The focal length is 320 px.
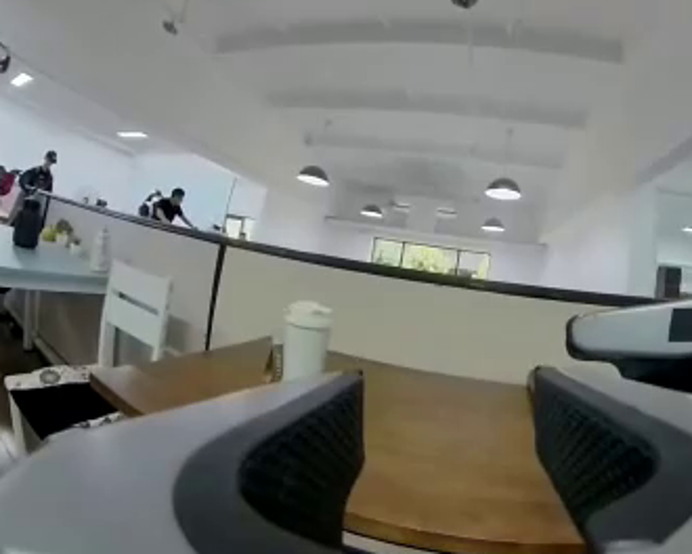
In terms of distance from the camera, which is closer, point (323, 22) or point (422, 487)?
point (422, 487)

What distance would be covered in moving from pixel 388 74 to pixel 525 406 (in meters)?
4.324

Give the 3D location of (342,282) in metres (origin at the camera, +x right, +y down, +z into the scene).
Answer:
(-0.011, 0.017, 1.026)

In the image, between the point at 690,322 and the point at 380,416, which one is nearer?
the point at 690,322

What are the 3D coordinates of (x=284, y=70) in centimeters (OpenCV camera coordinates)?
(-108.2, -291.0, 422.9)

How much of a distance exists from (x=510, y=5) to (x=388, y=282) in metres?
3.086

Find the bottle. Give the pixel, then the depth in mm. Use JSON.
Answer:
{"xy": [305, 338], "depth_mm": 581}

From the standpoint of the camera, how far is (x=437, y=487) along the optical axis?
399 millimetres

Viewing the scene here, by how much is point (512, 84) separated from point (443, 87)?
95.9 cm

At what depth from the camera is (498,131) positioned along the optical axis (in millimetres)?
4141

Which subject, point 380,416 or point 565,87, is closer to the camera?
point 380,416

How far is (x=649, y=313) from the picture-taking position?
112 millimetres

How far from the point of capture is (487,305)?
0.849 meters

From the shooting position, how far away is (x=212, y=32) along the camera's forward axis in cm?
363.6

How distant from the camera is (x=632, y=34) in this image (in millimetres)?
1651

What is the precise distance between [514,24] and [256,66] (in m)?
3.634

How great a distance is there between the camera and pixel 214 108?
4.442 meters

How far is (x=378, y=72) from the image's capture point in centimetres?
376.0
